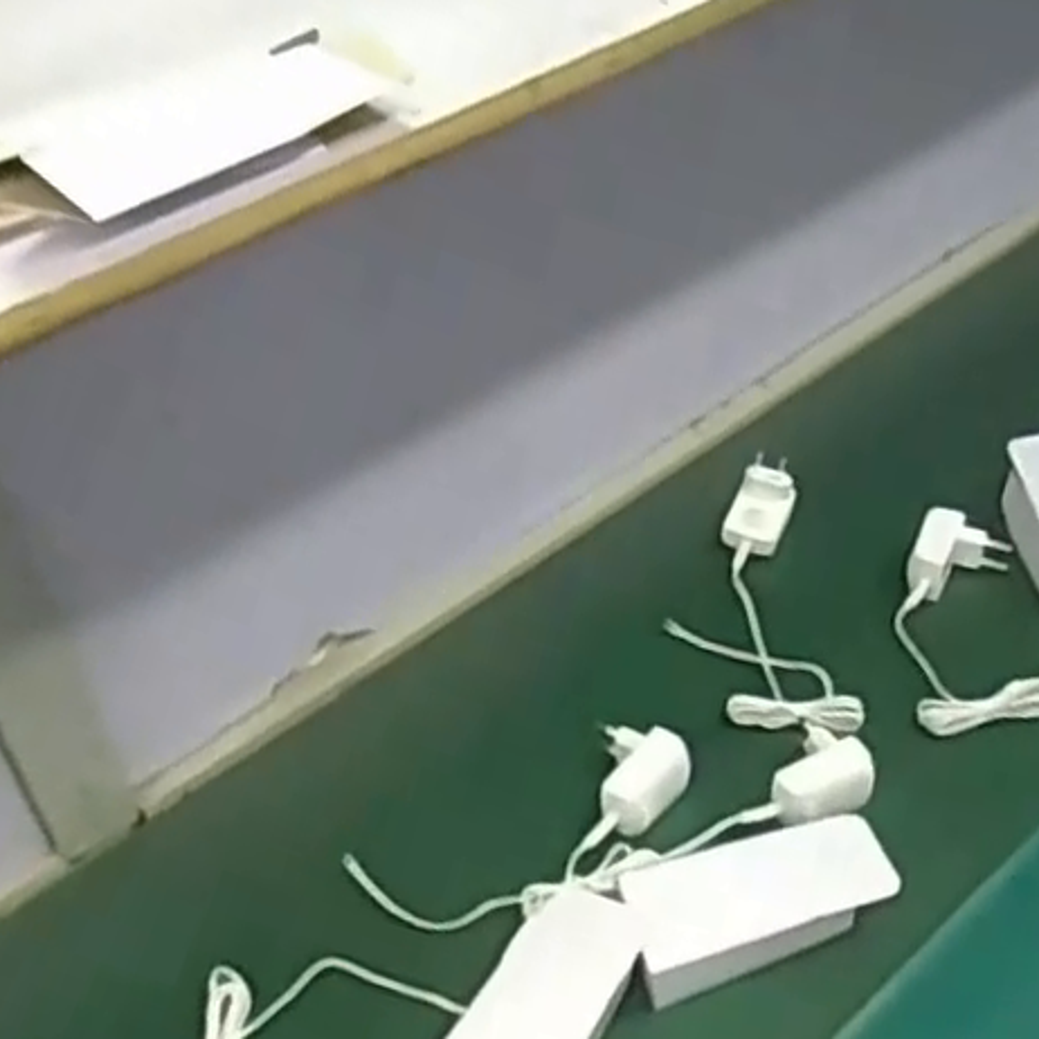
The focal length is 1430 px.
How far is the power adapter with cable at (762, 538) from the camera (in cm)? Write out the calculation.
Edge pixels: (758, 453), (844, 735)
True size ≈ 19.8 cm
Apparent size = √((844 - 758)² + (735 - 453)²) = 295 px
Distance = focal length × true size / apparent size = 1430 × 19.8 / 295 = 96.0 cm
